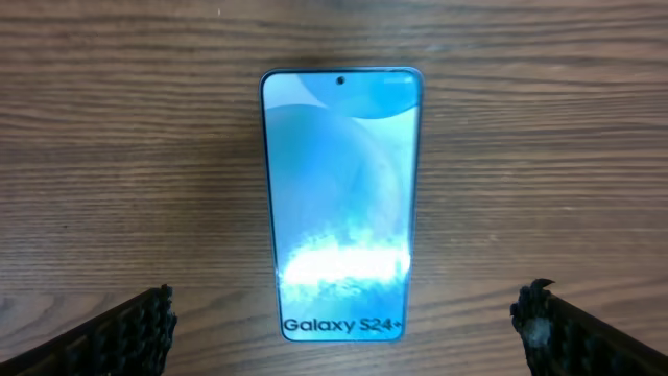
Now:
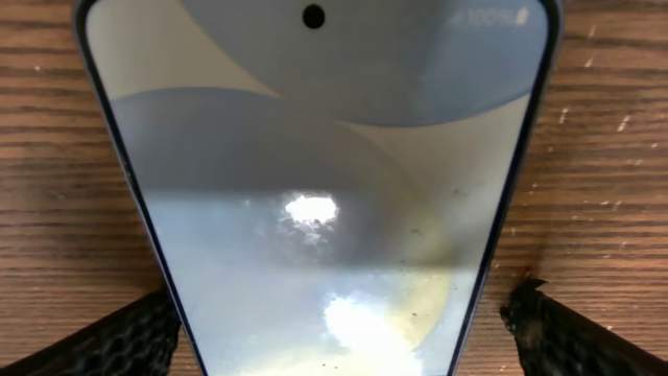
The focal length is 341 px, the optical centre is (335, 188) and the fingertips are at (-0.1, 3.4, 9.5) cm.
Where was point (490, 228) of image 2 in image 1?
[414, 166]
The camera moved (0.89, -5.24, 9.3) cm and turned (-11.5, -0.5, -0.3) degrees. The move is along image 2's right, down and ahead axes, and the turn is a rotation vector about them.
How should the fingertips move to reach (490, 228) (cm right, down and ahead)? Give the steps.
In image 1: (414, 166)
Lens distortion: small
Without the rotation = (414, 166) rotated by (11.5, 0.5, 0.3) degrees = (420, 96)
Shift in y = 96 − 228 = -132 px
Pixels from centre = 96 − 188 = -92 px
Depth = (focal length × move down − pixels from centre × move ahead) / shift = (341 × (-5.24) − (-92) × 9.3) / (-132) = (-1786.84 − (-855.6)) / (-132) = -931.24 / (-132) = 7.1 cm
Right of the camera = (x − centre x) × depth / focal length = (490 − 335) × 7.1 / 341 = 3.2 cm
Down from the camera = (y − centre y) × depth / focal length = (228 − 188) × 7.1 / 341 = 0.8 cm
Offset = (right, down, depth) − fingertips = (3.2, 0.8, 7.1) − (-0.1, 3.4, 9.5) = (3.3, -2.6, -2.4) cm
Between the fingers? no
